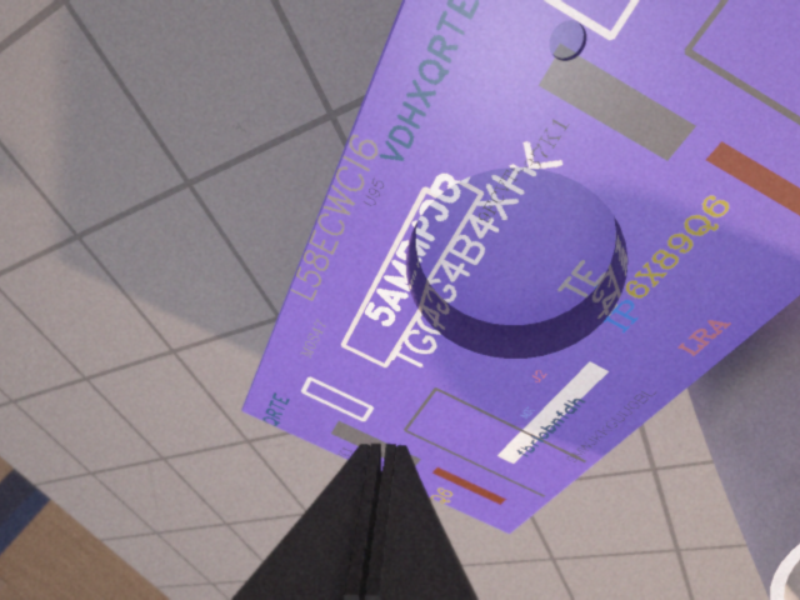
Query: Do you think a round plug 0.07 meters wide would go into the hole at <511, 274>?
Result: No.
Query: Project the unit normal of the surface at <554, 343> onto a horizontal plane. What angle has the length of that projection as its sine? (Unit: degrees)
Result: 90
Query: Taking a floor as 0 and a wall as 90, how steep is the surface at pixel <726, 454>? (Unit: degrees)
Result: 89
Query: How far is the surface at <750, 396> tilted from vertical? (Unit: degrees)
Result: 1
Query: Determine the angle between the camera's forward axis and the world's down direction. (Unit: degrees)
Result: 35
